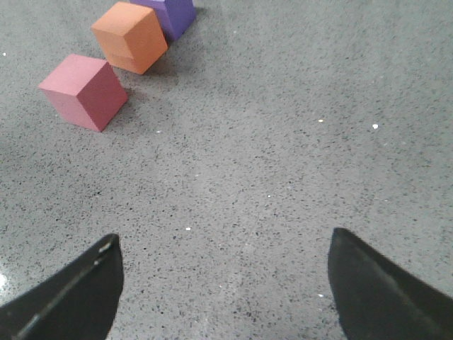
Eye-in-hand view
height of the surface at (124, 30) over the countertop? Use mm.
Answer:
61
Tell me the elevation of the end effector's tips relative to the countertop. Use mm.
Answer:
177
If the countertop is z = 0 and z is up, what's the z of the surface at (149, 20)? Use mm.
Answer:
53
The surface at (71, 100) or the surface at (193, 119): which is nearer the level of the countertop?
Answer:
surface at (193, 119)
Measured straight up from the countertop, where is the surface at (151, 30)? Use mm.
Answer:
40
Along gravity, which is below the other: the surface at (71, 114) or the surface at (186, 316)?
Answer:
surface at (186, 316)
